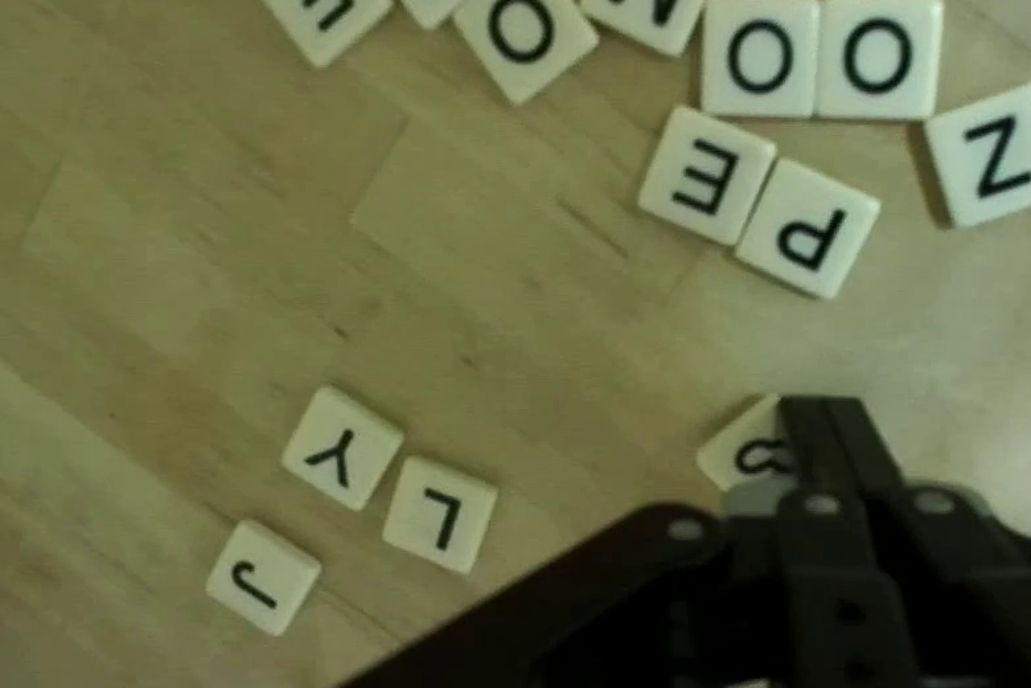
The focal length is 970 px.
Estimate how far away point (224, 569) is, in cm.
19.7
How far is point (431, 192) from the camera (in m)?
0.176
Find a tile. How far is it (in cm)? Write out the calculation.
Position in the image: (994, 140)
Opposite edges: (980, 102), (1017, 211)
Span in pixels = √((1017 − 980)² + (211 − 102)²) = 115 px
Physical span ≈ 1.9 cm
Distance from the camera = focal length × physical span / span in pixels = 970 × 1.9 / 115 = 16.0 cm
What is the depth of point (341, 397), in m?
0.186
